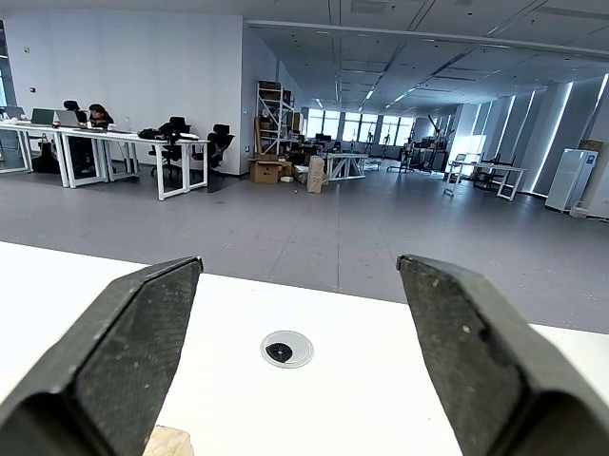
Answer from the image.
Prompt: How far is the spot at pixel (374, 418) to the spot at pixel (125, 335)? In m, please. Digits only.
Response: 0.261

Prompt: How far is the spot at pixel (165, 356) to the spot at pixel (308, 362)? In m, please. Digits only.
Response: 0.258

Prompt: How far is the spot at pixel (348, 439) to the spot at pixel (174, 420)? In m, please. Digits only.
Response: 0.147

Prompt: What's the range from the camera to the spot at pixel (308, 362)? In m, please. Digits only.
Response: 0.314

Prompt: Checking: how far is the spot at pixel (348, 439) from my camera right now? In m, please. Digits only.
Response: 0.242

